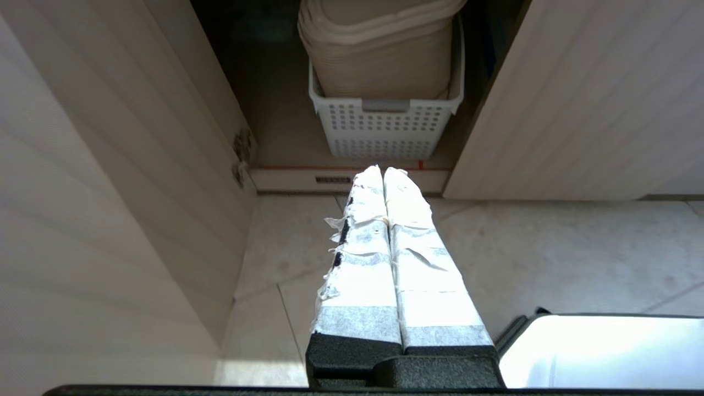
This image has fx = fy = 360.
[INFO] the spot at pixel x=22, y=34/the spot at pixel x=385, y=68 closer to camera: the spot at pixel x=22, y=34
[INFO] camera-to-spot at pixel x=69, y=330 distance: 32cm
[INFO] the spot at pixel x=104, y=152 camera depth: 34cm
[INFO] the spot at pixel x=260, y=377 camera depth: 67cm
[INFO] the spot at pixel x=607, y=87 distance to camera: 44cm
